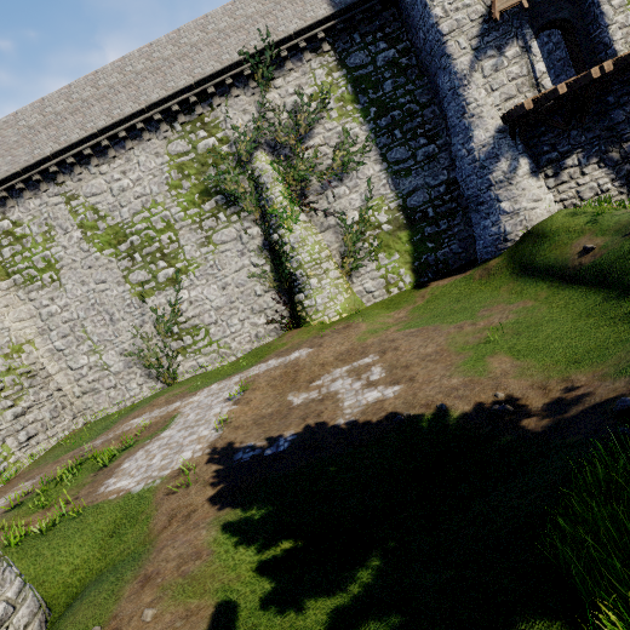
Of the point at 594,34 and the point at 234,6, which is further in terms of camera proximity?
the point at 234,6

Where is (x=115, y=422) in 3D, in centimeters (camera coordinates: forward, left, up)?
(1859, 899, -478)

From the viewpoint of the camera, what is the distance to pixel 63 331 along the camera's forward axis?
72.3 ft

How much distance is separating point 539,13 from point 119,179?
21303mm

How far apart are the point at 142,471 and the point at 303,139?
1590 centimetres

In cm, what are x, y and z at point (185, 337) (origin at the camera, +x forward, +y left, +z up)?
(2168, 695, -113)

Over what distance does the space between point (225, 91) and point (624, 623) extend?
22037 mm

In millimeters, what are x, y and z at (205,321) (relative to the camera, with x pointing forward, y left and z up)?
(21446, 5869, -279)

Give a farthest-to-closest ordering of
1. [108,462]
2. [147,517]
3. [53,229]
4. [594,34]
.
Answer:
[53,229], [594,34], [108,462], [147,517]

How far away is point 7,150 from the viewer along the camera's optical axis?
777 inches

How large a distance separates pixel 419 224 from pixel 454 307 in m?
5.87

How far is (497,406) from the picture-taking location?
782 centimetres

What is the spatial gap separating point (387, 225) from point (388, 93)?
6.54 m

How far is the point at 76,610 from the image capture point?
7.21 metres

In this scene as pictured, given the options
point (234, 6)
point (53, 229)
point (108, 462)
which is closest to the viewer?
point (108, 462)

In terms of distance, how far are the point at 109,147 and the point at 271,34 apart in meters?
9.85

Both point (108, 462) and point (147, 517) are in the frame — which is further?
point (108, 462)

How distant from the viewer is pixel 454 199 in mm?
19303

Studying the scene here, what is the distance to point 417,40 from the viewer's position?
1727 centimetres

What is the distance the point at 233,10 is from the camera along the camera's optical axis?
1772 cm

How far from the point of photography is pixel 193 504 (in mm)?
9160

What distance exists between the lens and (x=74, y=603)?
25.2ft

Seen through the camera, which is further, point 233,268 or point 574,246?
point 233,268
